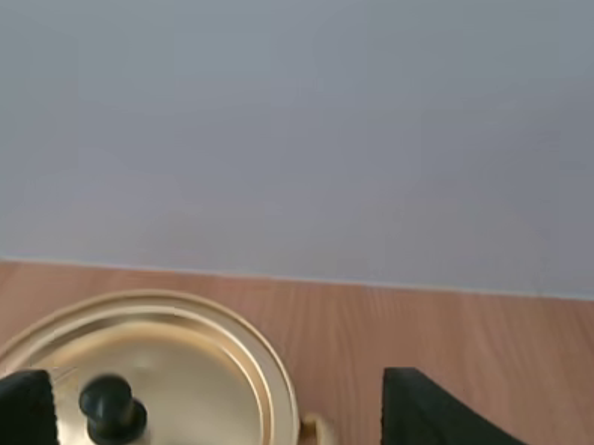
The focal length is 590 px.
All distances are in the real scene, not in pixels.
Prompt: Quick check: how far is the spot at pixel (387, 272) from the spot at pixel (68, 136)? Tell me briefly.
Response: Roughly 10.0 inches.

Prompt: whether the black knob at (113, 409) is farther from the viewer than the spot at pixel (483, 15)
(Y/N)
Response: N

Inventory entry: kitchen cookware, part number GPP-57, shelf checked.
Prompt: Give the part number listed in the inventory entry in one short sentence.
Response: The part number is GPP-57.

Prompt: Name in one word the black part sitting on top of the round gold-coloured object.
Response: Knob

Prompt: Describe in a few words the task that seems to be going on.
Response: Reaching for a pot lid

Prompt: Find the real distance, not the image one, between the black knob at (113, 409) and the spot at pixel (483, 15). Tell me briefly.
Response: They're about 11.2 inches apart.

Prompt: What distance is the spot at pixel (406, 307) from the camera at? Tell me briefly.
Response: Its depth is about 17.4 inches.

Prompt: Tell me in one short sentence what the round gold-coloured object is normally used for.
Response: It is normally used to cover a cooking pot.

